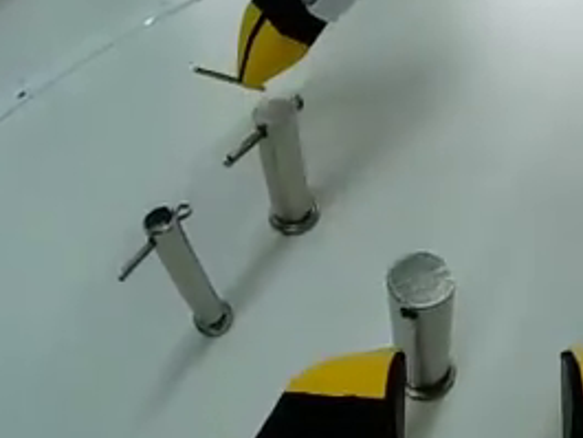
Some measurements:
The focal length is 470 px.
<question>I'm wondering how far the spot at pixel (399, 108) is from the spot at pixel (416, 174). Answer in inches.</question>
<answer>2.7</answer>
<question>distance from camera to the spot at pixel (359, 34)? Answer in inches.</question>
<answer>15.5</answer>
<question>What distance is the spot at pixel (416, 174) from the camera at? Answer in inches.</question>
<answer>9.9</answer>
